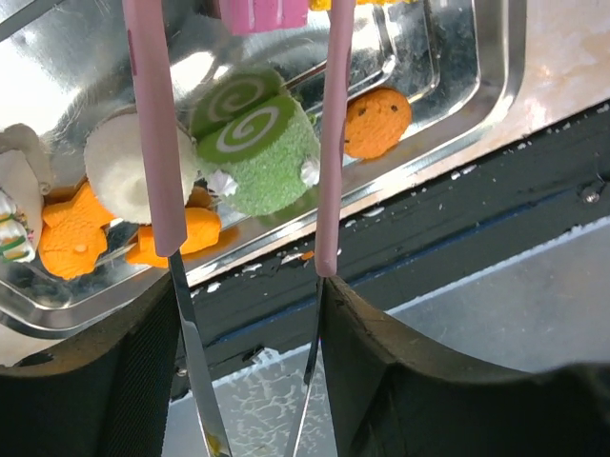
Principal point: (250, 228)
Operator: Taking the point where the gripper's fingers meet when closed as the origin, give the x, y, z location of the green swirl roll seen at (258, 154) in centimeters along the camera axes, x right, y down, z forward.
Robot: (0.4, -5.2, 3.4)
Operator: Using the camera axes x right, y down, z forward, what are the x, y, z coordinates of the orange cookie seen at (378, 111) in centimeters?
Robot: (7.0, -6.3, 22.2)
